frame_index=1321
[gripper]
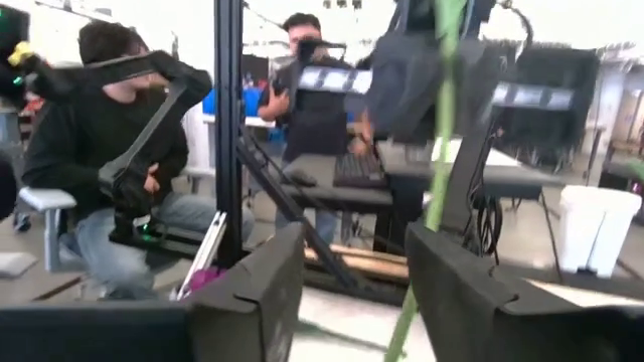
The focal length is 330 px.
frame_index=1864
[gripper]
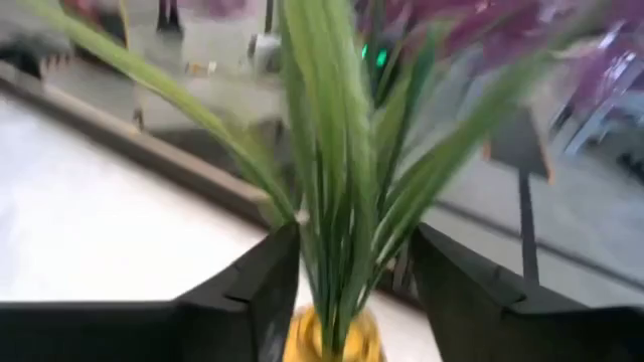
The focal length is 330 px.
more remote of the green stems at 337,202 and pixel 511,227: pixel 511,227
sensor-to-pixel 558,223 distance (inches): 75.8
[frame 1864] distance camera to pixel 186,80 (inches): 91.4
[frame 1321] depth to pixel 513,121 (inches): 8.5
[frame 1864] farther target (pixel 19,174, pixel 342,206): pixel 19,174
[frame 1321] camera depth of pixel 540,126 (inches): 8.3
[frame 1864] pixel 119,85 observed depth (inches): 85.2
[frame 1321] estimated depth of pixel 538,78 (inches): 8.2
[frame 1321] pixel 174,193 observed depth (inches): 54.3
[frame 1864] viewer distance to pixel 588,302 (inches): 58.6
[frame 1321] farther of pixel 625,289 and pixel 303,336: pixel 625,289
